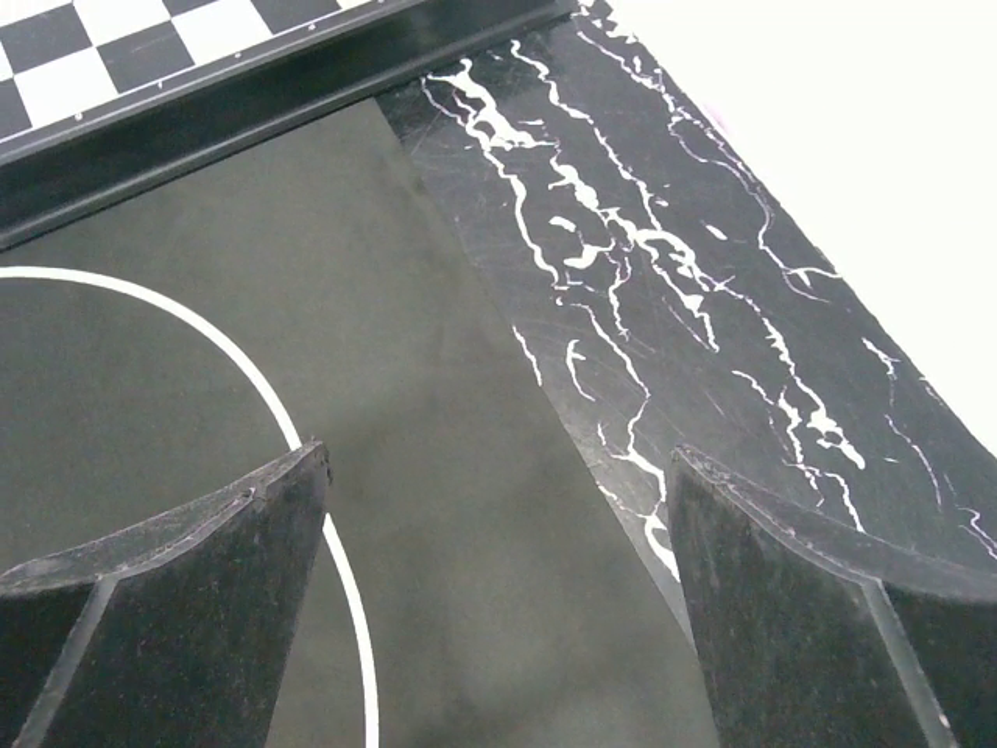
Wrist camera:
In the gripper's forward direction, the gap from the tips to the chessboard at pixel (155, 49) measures 20.6 cm.
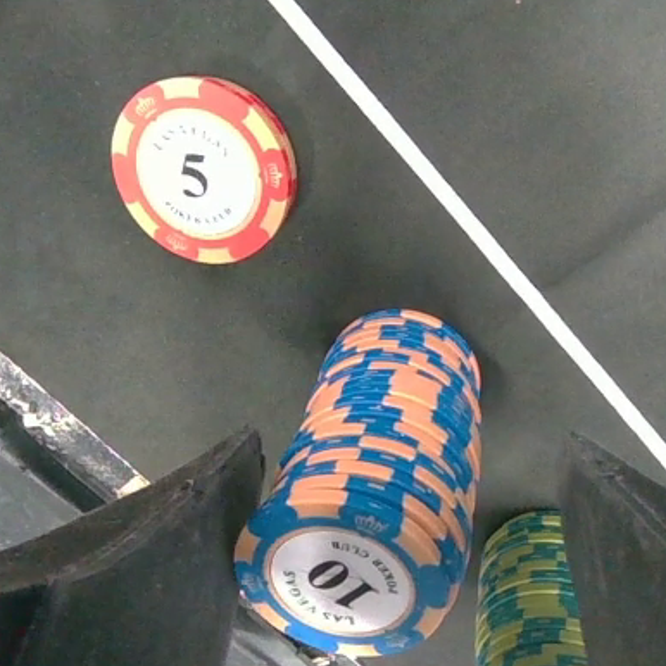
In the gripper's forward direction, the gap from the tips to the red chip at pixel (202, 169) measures 4.1 cm.
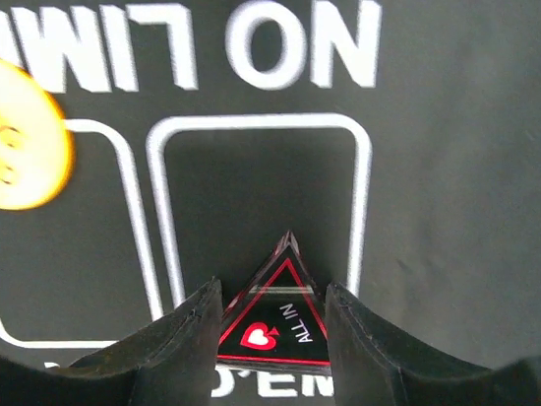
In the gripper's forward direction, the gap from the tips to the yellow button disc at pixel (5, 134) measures 2.3 cm.
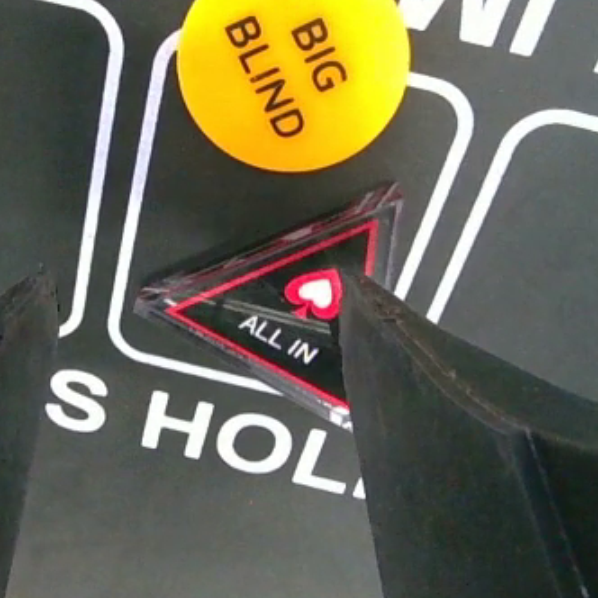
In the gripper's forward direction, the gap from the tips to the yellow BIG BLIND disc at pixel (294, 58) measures 3.7 cm.
